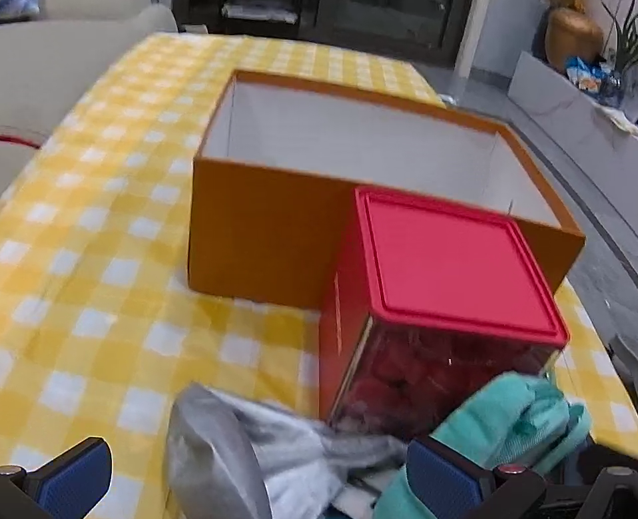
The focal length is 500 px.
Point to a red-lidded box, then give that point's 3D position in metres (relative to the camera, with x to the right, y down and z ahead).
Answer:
[449, 274], at (0.072, 0.007, 0.270)

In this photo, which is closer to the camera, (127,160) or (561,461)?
(561,461)

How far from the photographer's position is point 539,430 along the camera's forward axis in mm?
214

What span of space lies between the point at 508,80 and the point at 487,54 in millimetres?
202

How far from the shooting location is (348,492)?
0.807 ft

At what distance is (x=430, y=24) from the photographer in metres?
2.779

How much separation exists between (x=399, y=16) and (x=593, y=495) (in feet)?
10.223

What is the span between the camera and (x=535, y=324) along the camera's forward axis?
0.826 ft

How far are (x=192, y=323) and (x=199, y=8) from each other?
8.767ft

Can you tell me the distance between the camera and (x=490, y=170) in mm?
530

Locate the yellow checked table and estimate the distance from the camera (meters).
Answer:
[43, 292], 0.347 meters

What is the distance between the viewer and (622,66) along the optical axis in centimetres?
185.4

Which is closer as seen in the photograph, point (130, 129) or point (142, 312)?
point (142, 312)

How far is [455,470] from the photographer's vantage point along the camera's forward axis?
0.355ft

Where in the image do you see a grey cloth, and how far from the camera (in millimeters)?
(250,473), 219 millimeters

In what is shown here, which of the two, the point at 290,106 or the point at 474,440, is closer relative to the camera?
the point at 474,440

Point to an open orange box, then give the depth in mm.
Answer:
(275, 232), 342 mm

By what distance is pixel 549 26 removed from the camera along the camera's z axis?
7.265 ft

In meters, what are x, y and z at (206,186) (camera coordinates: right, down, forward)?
(-0.073, -0.049, 0.321)

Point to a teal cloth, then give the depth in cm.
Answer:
(495,420), 19.8 cm

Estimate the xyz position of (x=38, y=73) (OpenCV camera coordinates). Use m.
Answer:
(-0.473, -0.344, 0.731)

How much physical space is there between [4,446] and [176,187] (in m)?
0.317
